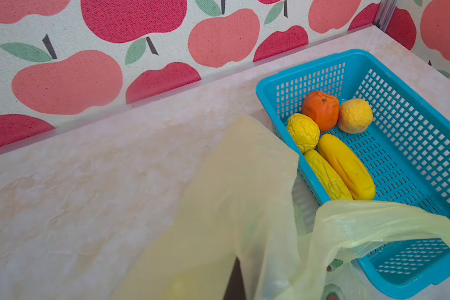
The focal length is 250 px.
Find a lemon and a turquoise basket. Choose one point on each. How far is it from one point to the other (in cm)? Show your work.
Lemon: pixel (304, 131), depth ≈ 44.2 cm
Turquoise basket: pixel (429, 167), depth ≈ 44.0 cm
Gap across the image ≈ 23.1 cm
Depth gap = 44.2 − 44.0 = 0.2 cm
Distance = √(gap across the image² + depth gap²) = √(23.1² + 0.2²) = 23.1 cm
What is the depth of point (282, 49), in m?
0.714
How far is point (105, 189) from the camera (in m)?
0.441
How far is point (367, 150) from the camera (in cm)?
49.3
